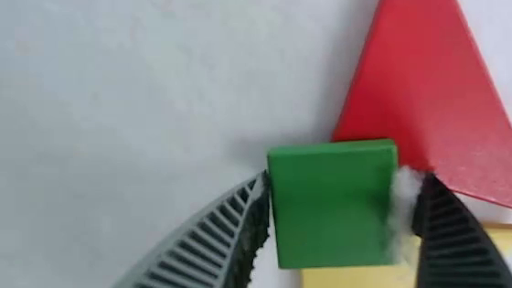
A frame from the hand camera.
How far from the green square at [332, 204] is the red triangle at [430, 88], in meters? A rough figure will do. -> 0.04 meters
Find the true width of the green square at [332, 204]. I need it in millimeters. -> 35 millimeters
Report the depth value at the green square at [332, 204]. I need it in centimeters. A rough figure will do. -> 12 centimeters
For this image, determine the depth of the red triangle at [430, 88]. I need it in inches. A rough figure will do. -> 5 inches
